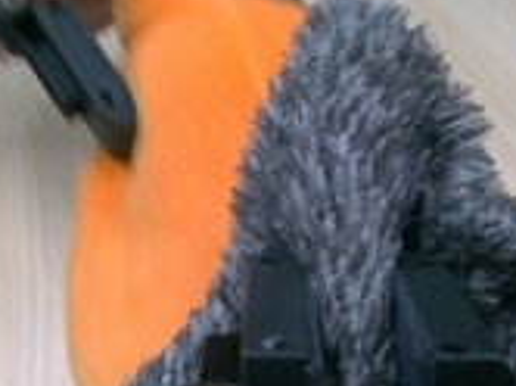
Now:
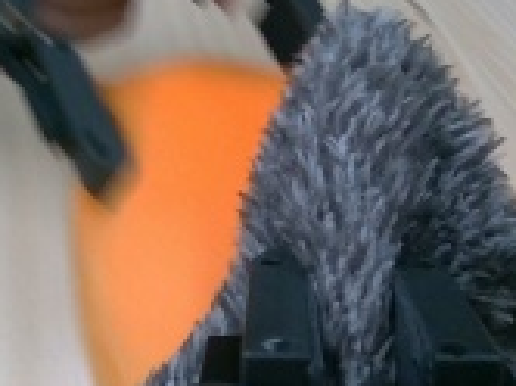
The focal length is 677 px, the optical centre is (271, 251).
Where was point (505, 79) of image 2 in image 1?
[464, 66]
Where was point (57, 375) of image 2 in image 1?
[29, 344]
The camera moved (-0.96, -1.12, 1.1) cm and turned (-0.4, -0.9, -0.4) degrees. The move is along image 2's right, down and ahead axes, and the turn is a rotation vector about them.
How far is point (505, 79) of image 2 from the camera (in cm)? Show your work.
Same point in image 1: (464, 66)
Lens distortion: small
With the camera's turn undone = (464, 66) rotated by (0.4, 0.9, 0.4) degrees = (477, 61)
Disparity in x = 477 − 505 = -28 px
Pixels from centre = 477 − 271 = 206 px
Depth = (focal length × move right − pixels from centre × move ahead) ÷ disparity = (677 × (-0.96) − 206 × 1.1) ÷ (-28) = (-649.92 − 226.6) ÷ (-28) = -876.52 ÷ (-28) = 31.3 cm
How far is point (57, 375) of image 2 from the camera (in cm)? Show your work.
Same point in image 1: (29, 344)
Lens distortion: small
With the camera's turn undone = (29, 344) rotated by (0.4, 0.9, 0.4) degrees = (41, 337)
Disparity in y = 337 − 375 = -38 px
Pixels from centre = 337 − 251 = 86 px
Depth = (focal length × move down − pixels from centre × move ahead) ÷ disparity = (677 × (-1.12) − 86 × 1.1) ÷ (-38) = (-758.24 − 94.6) ÷ (-38) = -852.84 ÷ (-38) = 22.4 cm
